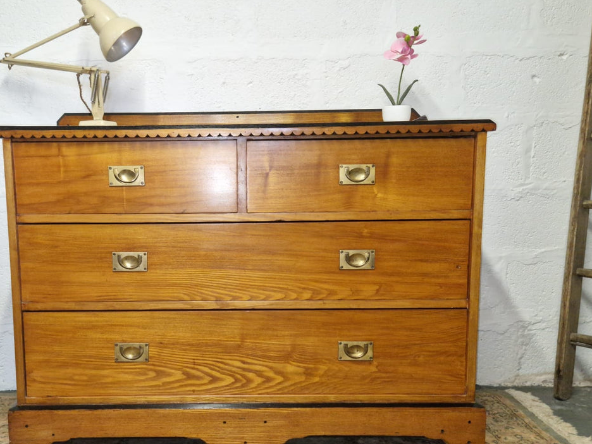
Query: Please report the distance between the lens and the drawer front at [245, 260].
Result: approx. 1.40 meters
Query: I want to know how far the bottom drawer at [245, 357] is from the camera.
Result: approx. 1.42 meters
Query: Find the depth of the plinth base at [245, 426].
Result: approx. 1.43 meters
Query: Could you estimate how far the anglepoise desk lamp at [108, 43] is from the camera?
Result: approx. 1.43 meters
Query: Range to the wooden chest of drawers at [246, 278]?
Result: approx. 1.40 meters
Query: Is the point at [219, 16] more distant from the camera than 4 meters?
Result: no
